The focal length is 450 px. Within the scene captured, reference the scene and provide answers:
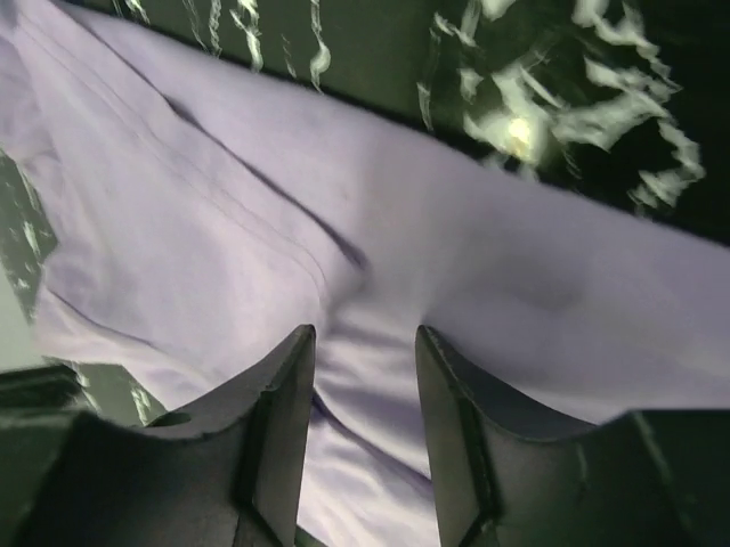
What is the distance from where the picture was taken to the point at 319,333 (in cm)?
17.6

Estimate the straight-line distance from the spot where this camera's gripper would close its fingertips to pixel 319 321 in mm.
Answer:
31

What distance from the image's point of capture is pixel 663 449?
0.032 metres

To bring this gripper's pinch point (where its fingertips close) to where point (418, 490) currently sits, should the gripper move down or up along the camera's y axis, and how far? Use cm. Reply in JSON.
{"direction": "down", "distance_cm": 6.5}

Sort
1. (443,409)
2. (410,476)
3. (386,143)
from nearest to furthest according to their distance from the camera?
(443,409) → (386,143) → (410,476)

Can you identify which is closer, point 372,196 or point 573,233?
point 573,233

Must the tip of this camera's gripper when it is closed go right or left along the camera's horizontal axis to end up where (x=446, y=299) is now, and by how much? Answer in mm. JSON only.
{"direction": "right", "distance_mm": 26}

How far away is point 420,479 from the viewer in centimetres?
17.6

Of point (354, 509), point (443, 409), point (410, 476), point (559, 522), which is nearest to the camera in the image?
point (559, 522)

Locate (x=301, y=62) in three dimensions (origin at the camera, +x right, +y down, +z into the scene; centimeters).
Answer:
(-2.1, -6.7, 13.8)

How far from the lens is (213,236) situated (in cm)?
19.1

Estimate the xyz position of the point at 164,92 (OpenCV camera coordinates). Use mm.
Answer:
(-80, -73, 174)

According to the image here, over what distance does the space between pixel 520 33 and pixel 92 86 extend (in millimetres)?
180

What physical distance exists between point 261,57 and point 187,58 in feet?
0.118

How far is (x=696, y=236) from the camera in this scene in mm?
95

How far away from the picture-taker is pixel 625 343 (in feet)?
0.359

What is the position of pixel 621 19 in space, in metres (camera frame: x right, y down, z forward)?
(0.050, -0.052, 0.089)

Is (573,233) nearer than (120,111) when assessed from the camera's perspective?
Yes

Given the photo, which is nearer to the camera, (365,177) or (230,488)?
(230,488)

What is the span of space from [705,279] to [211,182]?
0.536 ft

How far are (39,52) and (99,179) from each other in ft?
0.192

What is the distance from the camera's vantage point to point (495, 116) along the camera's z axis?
0.110 meters

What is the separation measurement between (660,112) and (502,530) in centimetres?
8.6

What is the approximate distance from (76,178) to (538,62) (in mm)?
240

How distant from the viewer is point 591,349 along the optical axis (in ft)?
0.378

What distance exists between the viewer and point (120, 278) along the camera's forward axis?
0.837 ft

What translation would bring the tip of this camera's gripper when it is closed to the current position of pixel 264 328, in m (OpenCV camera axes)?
(-0.045, 0.003, 0.048)
